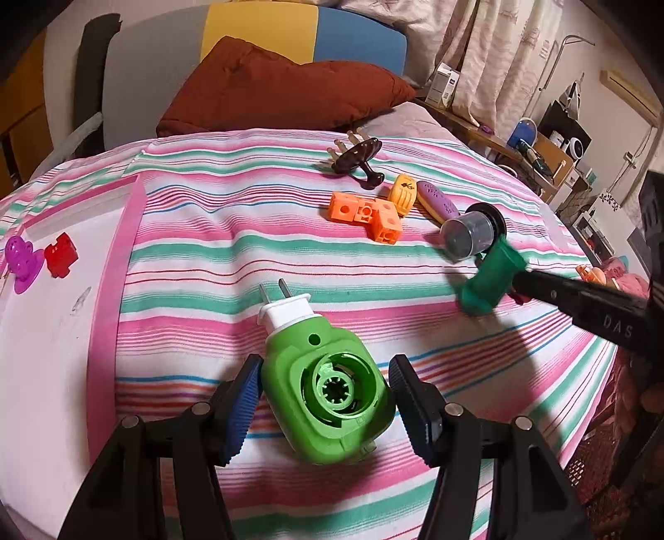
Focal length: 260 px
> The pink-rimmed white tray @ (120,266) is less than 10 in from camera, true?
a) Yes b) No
a) Yes
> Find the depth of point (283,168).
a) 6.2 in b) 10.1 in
b) 10.1 in
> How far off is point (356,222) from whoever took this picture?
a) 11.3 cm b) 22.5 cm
b) 22.5 cm
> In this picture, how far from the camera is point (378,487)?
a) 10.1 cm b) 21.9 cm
a) 10.1 cm
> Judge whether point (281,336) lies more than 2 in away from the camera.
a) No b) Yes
b) Yes
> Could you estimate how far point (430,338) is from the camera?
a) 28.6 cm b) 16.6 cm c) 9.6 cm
b) 16.6 cm
